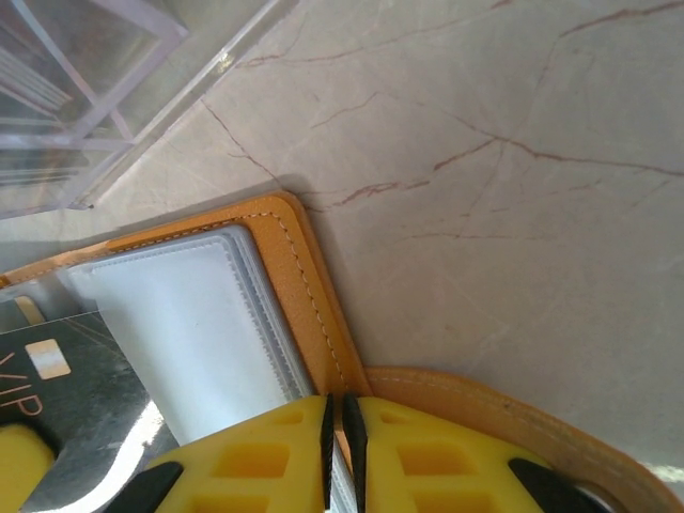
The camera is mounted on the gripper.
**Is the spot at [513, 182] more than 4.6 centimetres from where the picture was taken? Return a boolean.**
true

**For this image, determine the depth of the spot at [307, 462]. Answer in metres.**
approximately 0.063 metres

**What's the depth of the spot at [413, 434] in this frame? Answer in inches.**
approximately 2.8 inches

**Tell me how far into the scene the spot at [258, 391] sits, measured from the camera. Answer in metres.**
approximately 0.098 metres

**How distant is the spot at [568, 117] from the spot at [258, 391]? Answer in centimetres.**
approximately 8.2 centimetres

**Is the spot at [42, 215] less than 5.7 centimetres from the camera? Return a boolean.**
false

